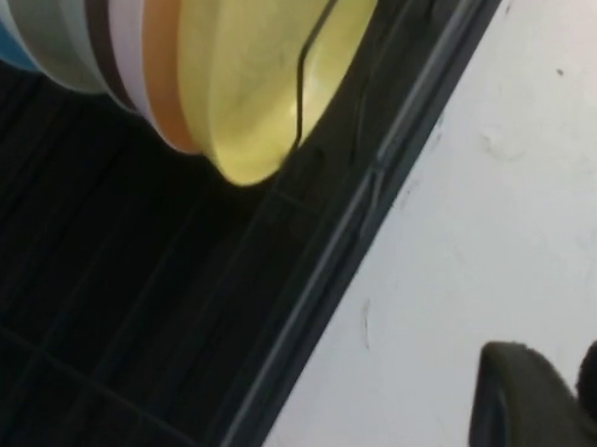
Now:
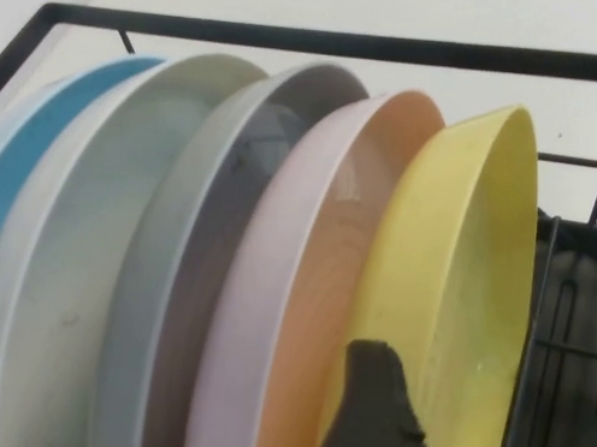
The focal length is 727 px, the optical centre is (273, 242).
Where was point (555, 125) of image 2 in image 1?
out of view
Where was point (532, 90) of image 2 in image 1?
out of view
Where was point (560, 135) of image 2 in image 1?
out of view
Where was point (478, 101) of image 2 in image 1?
out of view
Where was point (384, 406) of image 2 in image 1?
on the gripper
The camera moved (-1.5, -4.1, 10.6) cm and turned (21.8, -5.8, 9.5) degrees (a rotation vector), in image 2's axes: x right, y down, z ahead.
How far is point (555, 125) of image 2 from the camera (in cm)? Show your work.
Match in image 1: out of view, so can't triangulate
Depth ≈ 40.6 cm
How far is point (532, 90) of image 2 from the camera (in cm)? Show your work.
Match in image 1: out of view, so can't triangulate
Depth ≈ 42.5 cm
